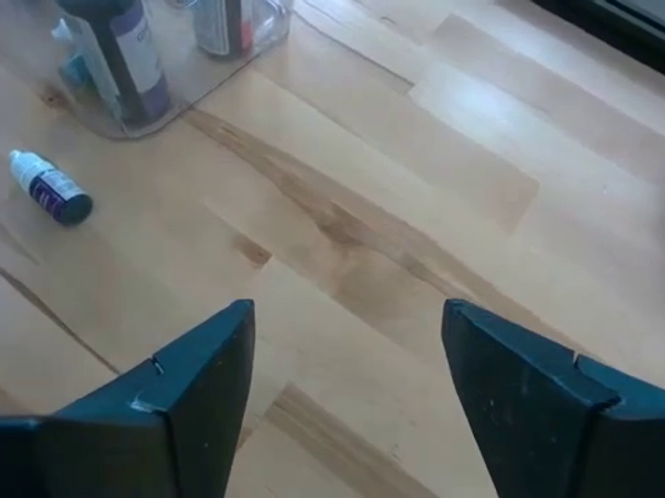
- Not the length, the width: how wide is the bottle at <43, 180>?
- 17 millimetres
- For this image, determine the depth of the bottle at <43, 180>.
- 212 millimetres
